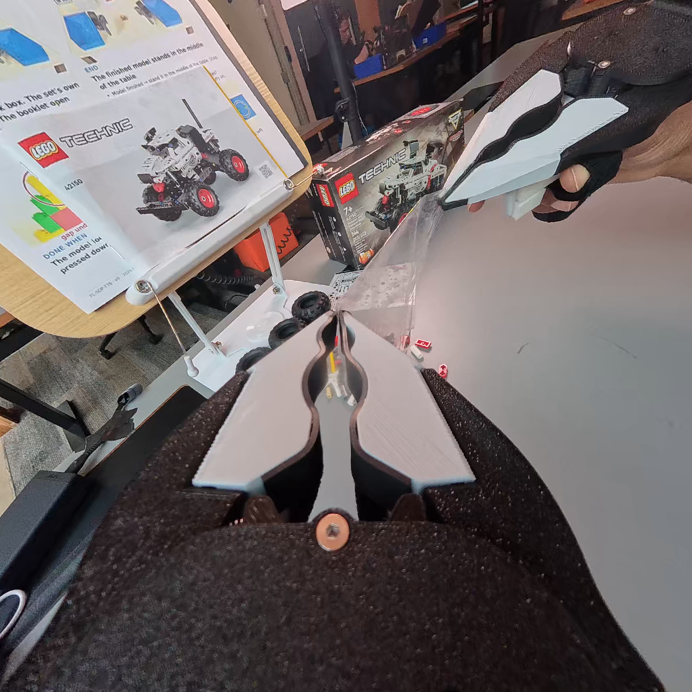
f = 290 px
What's the z-distance of the point at x=29, y=372 from the camera? Answer in m. Round it. Reply in plain English.
=> Estimated at 2.23 m.
What's the z-distance of the point at x=301, y=445 from the camera? Answer in m. Round it. Reply in plain English.
=> Estimated at 0.07 m.
What's the z-distance of the point at x=470, y=349 from the camera? Answer in m. Round it. Reply in plain English.
=> Estimated at 0.30 m.
What's the z-distance of the point at x=16, y=506 from the camera? Answer in m. Round it. Reply in plain English.
=> Estimated at 0.31 m.
What's the z-distance of the point at x=68, y=384 from the camera? Answer in m. Round it. Reply in plain English.
=> Estimated at 1.92 m.
What's the z-distance of the point at x=492, y=143 from the camera? Answer in m. Round it. Reply in plain English.
=> Estimated at 0.18 m.
Work out how far the point at x=43, y=624 is from the camera's viewpoint. Answer in m. Round it. Reply in plain English.
=> Depth: 0.25 m.
